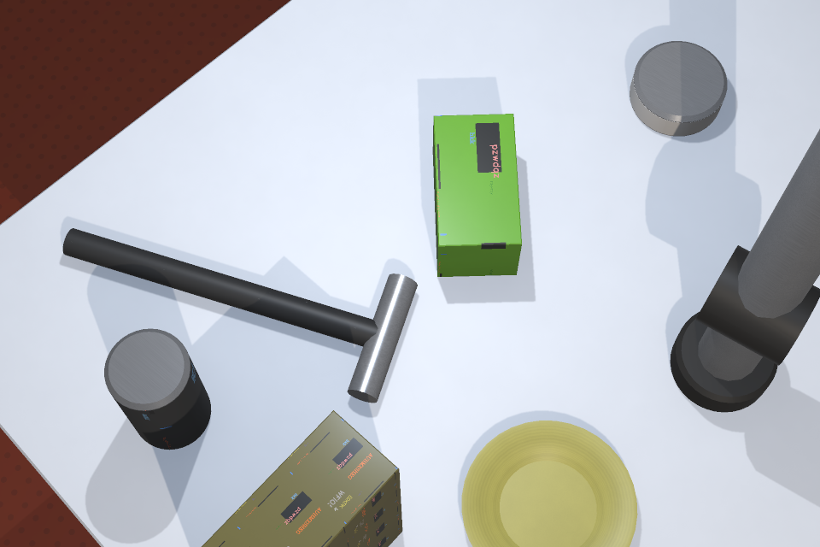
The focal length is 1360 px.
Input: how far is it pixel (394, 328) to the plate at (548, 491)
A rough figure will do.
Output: 7 inches
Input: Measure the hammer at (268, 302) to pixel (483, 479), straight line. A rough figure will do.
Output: 9 inches
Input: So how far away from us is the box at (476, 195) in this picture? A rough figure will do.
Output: 45 inches
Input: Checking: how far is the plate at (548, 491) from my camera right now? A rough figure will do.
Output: 44 inches
